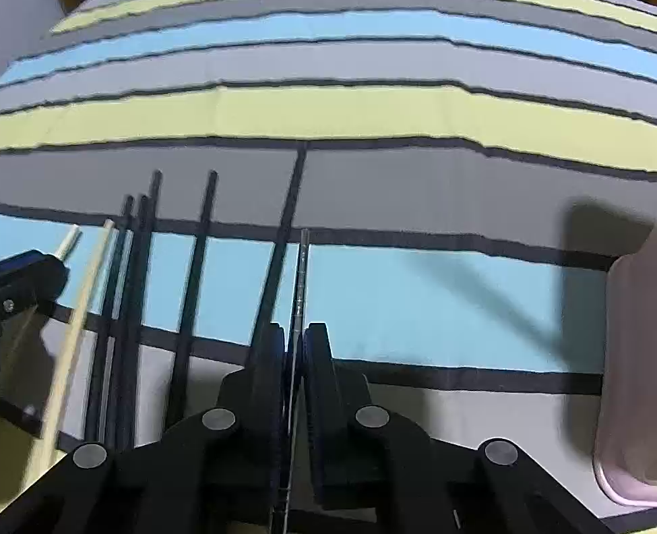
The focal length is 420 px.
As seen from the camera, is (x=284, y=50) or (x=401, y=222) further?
(x=284, y=50)

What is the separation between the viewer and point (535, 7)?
0.264 m

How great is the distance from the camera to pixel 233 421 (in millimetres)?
78

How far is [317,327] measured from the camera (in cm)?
11.7

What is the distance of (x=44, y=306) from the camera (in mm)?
156

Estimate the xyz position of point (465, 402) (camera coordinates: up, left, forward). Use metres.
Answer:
(-0.044, -0.044, 0.124)

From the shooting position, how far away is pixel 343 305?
0.477 feet

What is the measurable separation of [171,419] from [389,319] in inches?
3.23

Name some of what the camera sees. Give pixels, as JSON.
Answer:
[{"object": "thin metal chopstick", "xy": [300, 272]}]

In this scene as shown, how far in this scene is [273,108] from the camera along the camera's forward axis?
0.680ft

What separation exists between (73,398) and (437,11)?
325mm

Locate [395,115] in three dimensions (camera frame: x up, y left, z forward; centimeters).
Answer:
(7.4, -3.5, 19.5)

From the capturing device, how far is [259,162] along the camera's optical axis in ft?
0.615

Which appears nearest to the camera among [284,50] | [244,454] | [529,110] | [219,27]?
[244,454]

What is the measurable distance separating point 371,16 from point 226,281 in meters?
0.223

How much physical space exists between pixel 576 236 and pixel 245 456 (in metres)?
0.150

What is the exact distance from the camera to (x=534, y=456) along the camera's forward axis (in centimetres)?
11.1

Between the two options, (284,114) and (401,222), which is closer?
(401,222)
